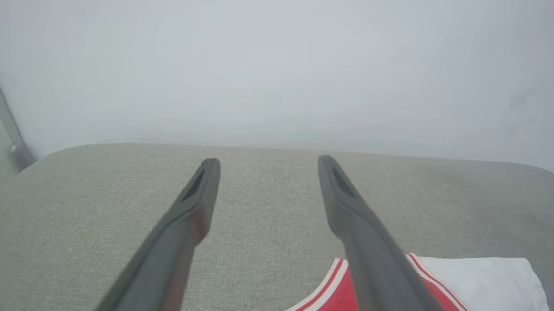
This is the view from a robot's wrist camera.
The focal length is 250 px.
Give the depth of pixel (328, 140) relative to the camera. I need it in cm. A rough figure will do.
69 centimeters or so.
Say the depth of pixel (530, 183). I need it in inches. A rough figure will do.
Approximately 18 inches.
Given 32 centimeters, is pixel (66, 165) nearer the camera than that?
No.
